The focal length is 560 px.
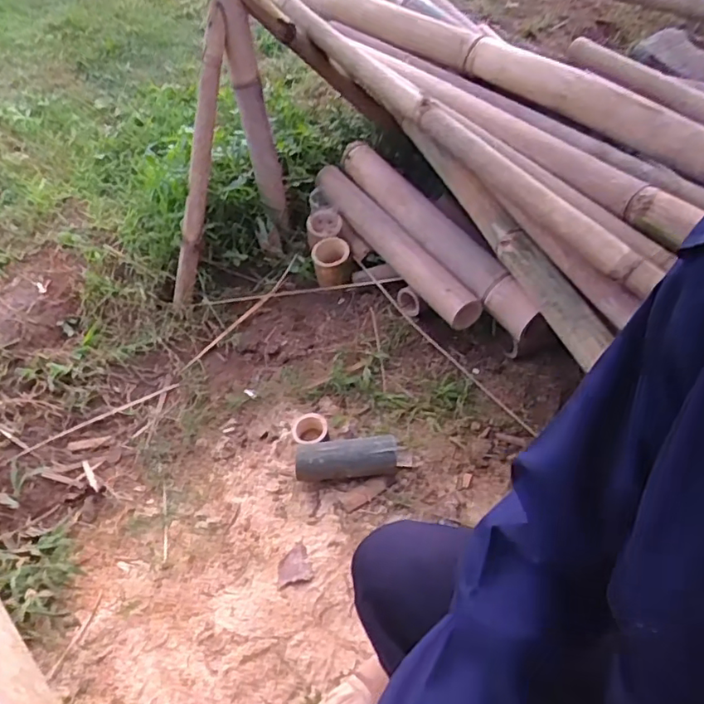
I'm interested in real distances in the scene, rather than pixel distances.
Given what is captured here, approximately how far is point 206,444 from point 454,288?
525 millimetres

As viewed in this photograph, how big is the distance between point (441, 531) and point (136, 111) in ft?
4.805

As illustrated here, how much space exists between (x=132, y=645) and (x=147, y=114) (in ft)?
4.349

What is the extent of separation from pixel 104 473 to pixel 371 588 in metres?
0.603

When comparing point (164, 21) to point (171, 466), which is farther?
point (164, 21)

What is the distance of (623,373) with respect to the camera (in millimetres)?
319

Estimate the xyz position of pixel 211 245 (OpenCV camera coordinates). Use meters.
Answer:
(-0.313, -0.239, 1.240)

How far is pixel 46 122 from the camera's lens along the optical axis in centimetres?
155.3

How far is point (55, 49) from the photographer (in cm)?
184.1

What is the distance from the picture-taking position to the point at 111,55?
1774 millimetres

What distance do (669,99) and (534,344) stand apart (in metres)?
0.578

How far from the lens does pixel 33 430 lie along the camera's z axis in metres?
1.021

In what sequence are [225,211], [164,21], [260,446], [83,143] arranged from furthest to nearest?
[164,21], [83,143], [225,211], [260,446]

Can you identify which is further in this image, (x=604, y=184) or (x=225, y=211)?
(x=225, y=211)

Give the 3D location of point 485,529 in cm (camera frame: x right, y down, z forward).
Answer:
(9.6, 12.8, 40.1)

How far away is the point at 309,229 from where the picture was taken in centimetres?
119.5

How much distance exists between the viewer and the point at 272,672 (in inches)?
28.86

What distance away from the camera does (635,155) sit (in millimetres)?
835

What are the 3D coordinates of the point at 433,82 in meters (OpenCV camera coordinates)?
(0.145, -0.480, 0.997)

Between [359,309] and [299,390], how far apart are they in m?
0.235

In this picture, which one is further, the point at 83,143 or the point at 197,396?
the point at 83,143

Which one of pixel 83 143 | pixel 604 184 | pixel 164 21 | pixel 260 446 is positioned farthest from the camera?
pixel 164 21

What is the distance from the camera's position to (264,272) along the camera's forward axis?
1234 mm
